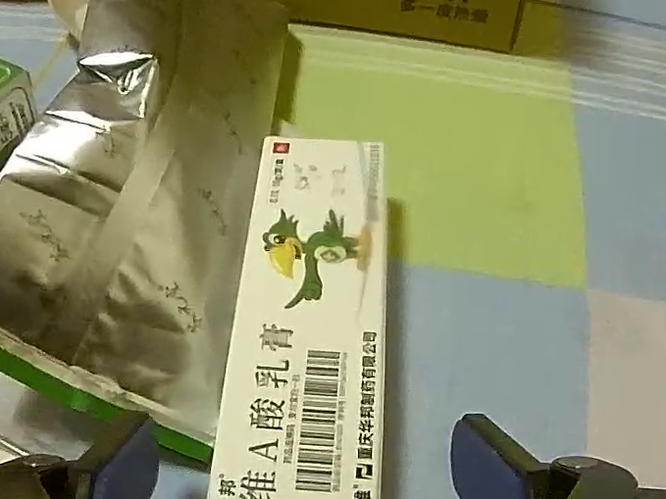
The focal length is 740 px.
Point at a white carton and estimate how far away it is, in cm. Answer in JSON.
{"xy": [296, 447], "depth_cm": 16.8}
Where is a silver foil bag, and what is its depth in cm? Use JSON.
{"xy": [95, 266], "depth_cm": 18.4}
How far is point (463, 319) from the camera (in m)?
0.22
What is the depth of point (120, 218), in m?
0.19
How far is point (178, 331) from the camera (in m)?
0.19
